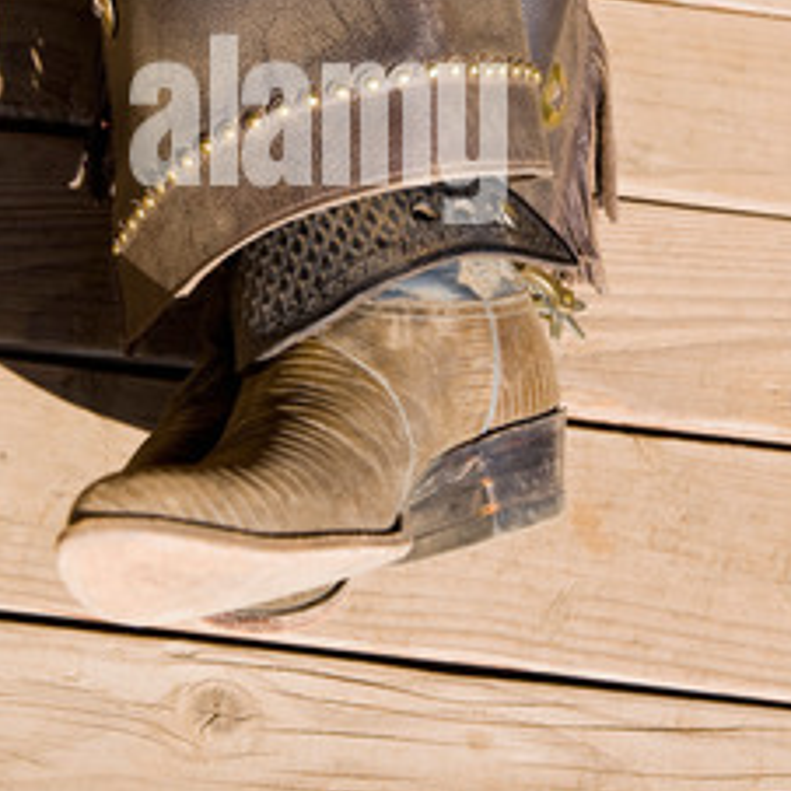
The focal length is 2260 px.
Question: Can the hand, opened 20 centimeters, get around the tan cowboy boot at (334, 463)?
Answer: yes

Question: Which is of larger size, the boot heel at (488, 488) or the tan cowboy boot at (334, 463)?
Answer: Larger one: the tan cowboy boot.

